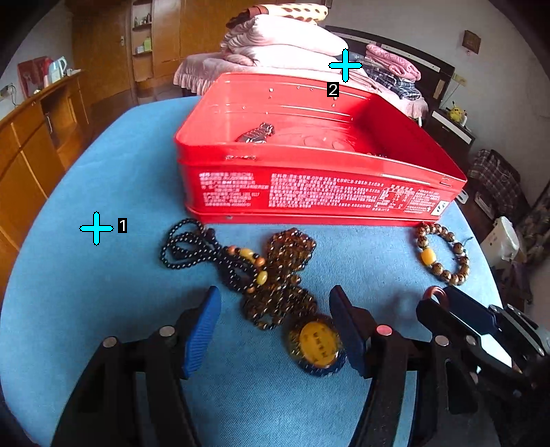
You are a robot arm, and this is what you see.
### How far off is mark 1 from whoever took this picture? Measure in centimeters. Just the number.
13.9

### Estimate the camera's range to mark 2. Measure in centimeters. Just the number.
110.2

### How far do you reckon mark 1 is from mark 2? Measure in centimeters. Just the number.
168.5

